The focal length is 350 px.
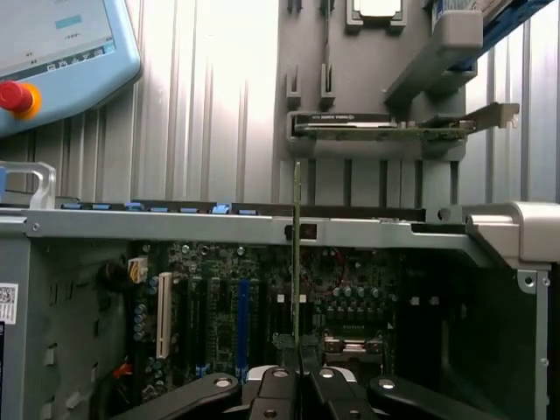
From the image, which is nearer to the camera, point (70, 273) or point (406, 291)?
point (70, 273)

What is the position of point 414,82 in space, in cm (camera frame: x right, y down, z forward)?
(12.6, -12.3, 32.0)

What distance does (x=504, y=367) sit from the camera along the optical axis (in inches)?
9.99

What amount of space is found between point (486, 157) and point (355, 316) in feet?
0.759

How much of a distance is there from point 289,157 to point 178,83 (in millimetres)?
151

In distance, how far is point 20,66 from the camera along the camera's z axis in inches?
13.92

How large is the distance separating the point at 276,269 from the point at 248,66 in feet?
0.748

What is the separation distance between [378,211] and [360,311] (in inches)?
4.18

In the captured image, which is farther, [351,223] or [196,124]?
[196,124]

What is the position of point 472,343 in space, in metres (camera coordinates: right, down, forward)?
(0.172, 0.116, 0.305)

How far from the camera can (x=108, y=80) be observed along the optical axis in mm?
346

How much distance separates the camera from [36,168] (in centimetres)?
25.1

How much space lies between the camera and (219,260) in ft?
1.196

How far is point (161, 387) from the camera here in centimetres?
36.1

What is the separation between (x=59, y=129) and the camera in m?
0.385

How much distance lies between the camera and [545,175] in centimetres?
38.7

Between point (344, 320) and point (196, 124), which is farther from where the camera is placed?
point (196, 124)

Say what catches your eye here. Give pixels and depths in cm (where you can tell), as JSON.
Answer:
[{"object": "red button", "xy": [17, 95], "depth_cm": 33.0}, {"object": "ram", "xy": [297, 255]}]
